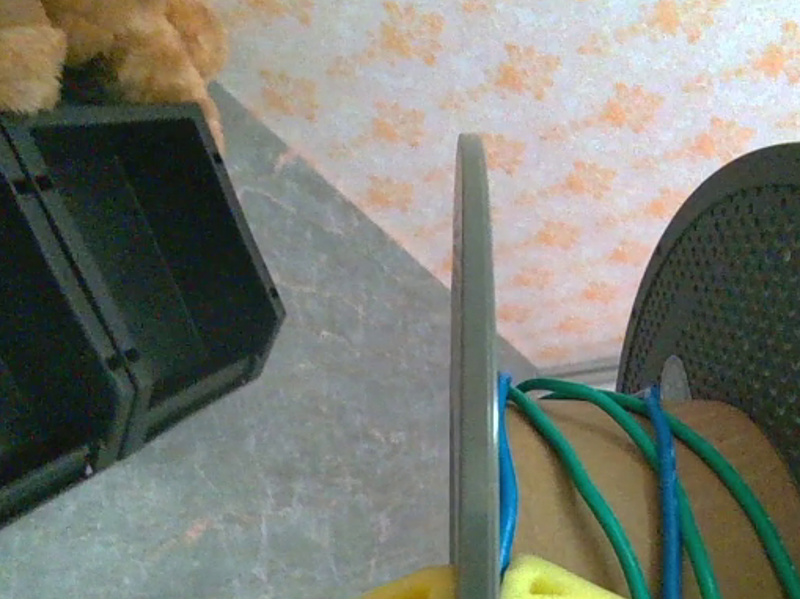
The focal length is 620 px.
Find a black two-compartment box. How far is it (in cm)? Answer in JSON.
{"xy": [132, 304], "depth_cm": 40.1}
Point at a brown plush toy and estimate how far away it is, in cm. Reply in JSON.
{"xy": [157, 36], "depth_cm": 34.8}
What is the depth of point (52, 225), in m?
0.290
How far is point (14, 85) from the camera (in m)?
0.272
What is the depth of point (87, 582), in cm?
35.2
